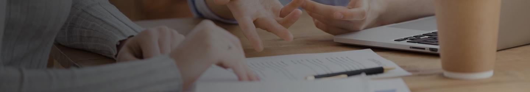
Input: What's the length of the vector from the black pen at (351, 73) to the paper document at (307, 66)? (in m) Leave out the unit.
Output: 0.10
Input: Would you say the black pen at (351, 73) or pixel (73, 32) is farther from the camera?
Output: pixel (73, 32)
Input: Find the distance between pixel (73, 32) and pixel (212, 57). (in m) Leave out the unit.
Output: 0.47
Input: Depth to pixel (212, 57), please. (in m) Leave out the unit.
Output: 0.97
